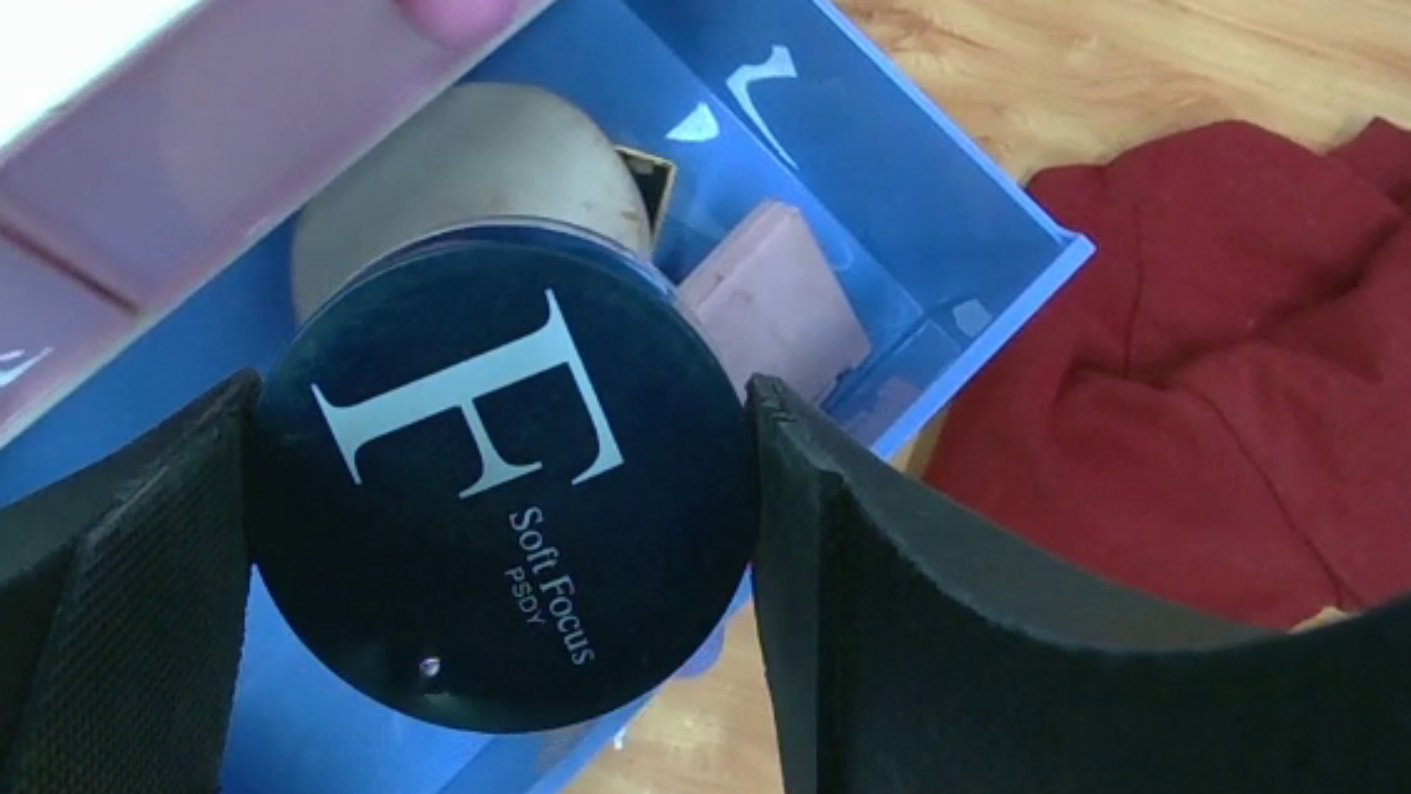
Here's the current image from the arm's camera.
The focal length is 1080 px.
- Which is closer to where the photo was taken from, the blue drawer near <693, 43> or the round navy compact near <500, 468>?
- the round navy compact
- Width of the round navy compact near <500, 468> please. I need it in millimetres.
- about 61mm
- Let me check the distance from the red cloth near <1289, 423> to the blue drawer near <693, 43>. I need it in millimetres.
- about 238mm
